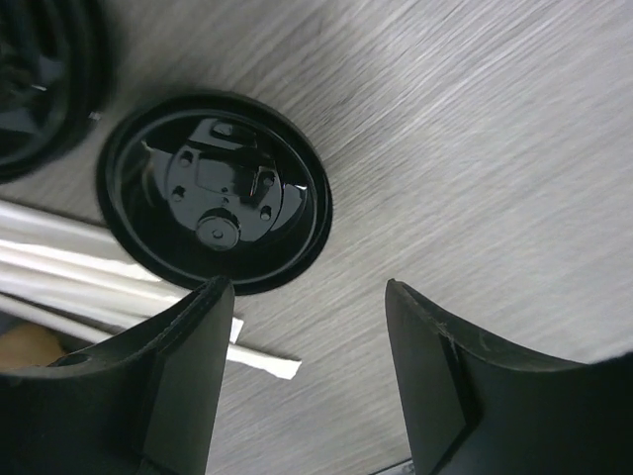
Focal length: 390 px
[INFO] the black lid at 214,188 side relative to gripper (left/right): Left
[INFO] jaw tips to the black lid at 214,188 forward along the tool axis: 3.4 cm
